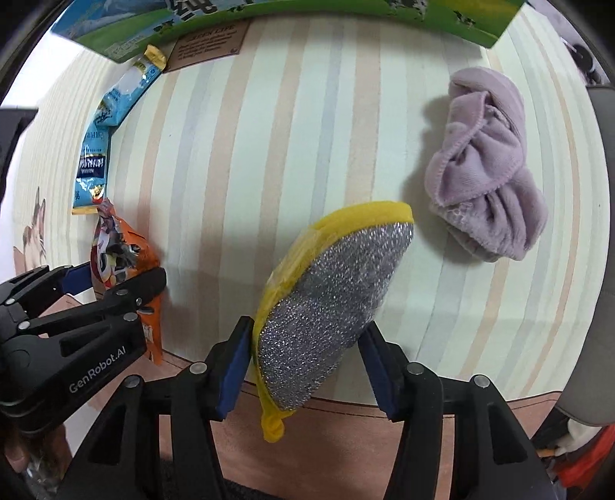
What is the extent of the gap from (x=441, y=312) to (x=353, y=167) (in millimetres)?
86

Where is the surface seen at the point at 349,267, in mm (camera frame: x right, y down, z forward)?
(16, 2, 87)

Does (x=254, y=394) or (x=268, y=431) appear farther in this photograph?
(x=254, y=394)

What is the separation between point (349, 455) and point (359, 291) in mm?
146

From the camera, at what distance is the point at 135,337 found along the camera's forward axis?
7.6cm

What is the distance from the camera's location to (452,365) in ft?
0.366

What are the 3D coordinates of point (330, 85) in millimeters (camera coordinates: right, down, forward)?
(13, -91, 99)

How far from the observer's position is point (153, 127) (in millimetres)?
117

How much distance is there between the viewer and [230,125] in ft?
0.361

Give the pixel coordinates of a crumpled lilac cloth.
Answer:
(487, 169)

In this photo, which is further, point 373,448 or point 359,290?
point 373,448

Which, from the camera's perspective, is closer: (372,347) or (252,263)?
(372,347)

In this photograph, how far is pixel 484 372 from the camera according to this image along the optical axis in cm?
10.9

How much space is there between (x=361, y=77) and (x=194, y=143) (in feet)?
0.329

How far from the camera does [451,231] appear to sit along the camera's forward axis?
101mm

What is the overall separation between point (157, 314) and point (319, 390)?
4.48 inches

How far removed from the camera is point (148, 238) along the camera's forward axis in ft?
0.424

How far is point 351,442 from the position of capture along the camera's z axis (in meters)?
0.132

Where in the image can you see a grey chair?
[592,340]
